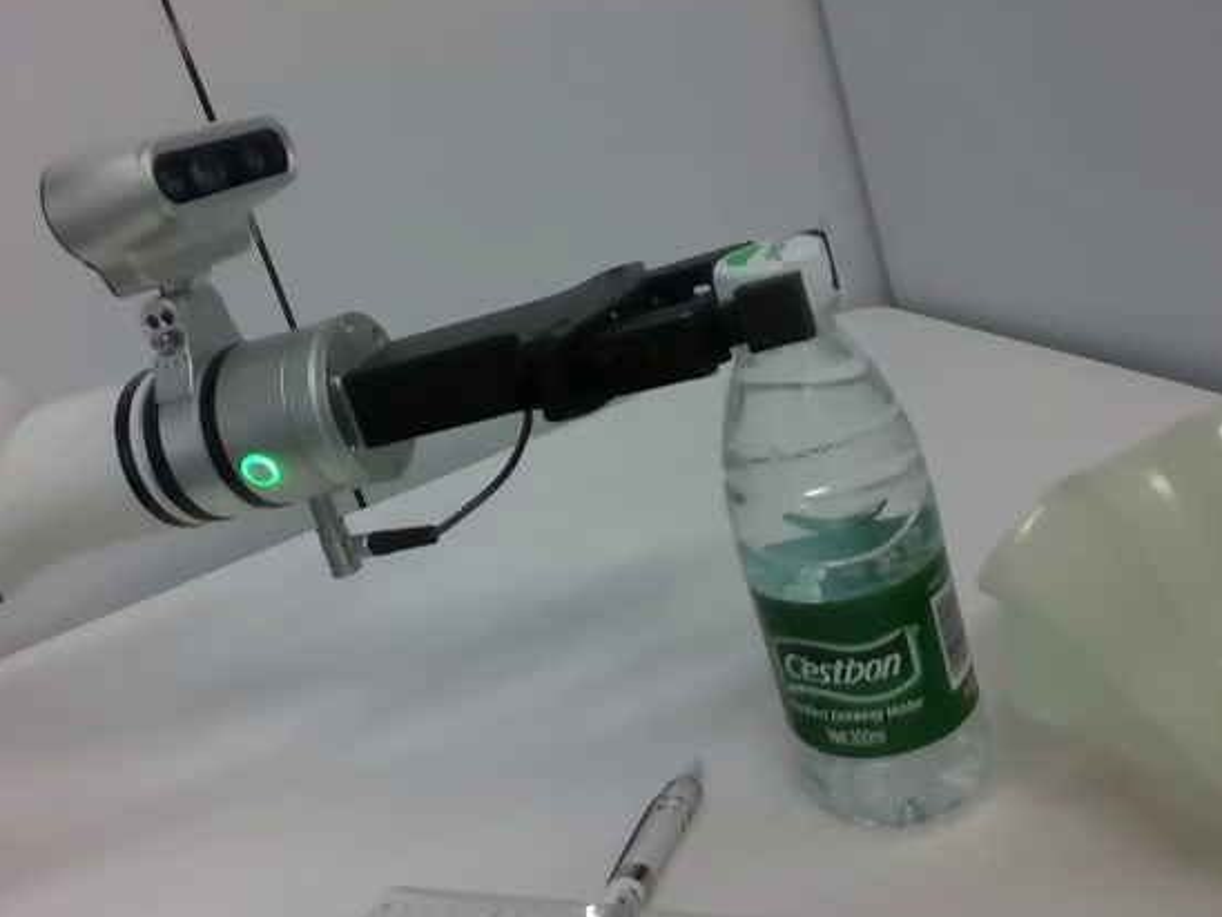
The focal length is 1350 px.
Sanity check: how long is the bottle really (millimeters)?

It's 181 millimeters long.

Edge to edge, how wide is the bottle (millimeters)?

Around 58 millimeters, I'd say.

The pen — depth (millimeters)?

It's 420 millimeters away.

